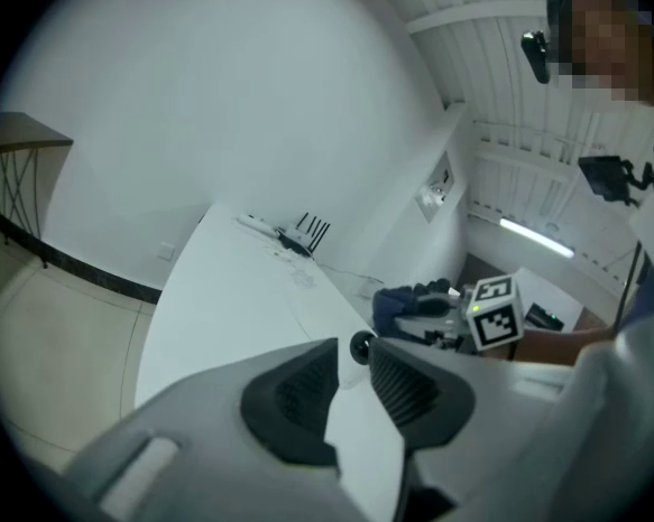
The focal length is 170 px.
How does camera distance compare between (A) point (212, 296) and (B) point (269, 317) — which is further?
(B) point (269, 317)

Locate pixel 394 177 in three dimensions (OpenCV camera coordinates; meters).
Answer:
(0.580, -0.739, 1.316)

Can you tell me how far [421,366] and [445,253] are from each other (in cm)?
326.7

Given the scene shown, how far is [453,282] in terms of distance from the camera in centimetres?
372.7

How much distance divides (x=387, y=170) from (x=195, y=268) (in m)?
1.435

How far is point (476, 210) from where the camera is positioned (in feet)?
8.002

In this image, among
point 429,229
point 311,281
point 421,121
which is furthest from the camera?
point 429,229

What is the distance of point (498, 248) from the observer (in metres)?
2.559

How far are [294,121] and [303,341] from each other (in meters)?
1.080

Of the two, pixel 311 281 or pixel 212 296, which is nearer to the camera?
pixel 212 296

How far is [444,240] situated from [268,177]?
2676mm

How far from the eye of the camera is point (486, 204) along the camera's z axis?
7.216ft

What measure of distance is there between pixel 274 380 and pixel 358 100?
1.395 m

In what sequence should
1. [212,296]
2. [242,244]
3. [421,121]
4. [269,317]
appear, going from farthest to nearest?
[421,121]
[242,244]
[269,317]
[212,296]

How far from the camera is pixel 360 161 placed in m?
1.112

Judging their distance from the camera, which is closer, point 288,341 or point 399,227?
point 288,341

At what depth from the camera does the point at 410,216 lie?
1334mm

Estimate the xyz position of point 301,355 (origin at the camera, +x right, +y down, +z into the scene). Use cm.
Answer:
(-1.5, 5.2, 8.7)

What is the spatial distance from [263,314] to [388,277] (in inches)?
58.17

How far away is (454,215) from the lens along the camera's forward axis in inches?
87.48

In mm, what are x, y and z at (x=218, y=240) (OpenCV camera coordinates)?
(-366, -67, 524)

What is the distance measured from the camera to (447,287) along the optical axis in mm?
1825

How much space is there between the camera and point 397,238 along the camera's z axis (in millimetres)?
1390
